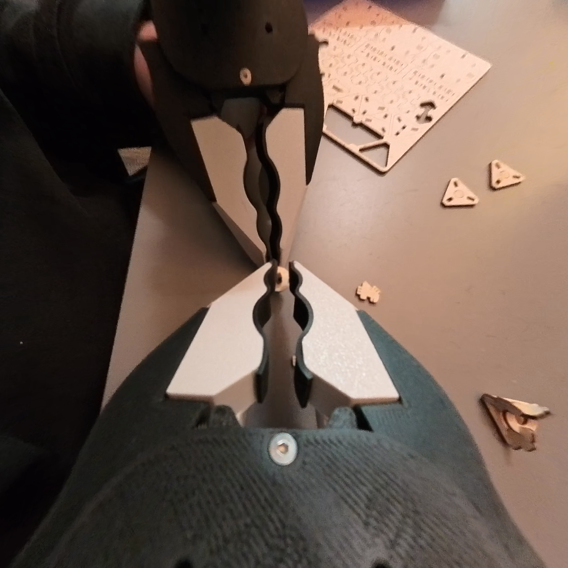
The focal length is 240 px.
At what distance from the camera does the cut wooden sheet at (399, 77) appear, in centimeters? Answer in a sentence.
Seen from the camera, the cut wooden sheet at (399, 77) lies at a depth of 24.3 centimetres.
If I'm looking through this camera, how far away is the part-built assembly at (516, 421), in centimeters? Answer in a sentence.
Seen from the camera, the part-built assembly at (516, 421) lies at a depth of 14.4 centimetres.
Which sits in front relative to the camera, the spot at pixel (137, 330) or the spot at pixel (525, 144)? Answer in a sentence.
Measured from the camera, the closer of the spot at pixel (137, 330) and the spot at pixel (525, 144) is the spot at pixel (137, 330).
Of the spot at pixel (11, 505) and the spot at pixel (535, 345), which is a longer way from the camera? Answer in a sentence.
Of the spot at pixel (11, 505) and the spot at pixel (535, 345), the camera is farther from the spot at pixel (535, 345).
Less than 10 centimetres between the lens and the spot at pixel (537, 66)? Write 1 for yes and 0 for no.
0
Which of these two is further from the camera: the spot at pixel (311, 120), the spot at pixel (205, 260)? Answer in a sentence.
Looking at the spot at pixel (311, 120) and the spot at pixel (205, 260), the one further back is the spot at pixel (205, 260).
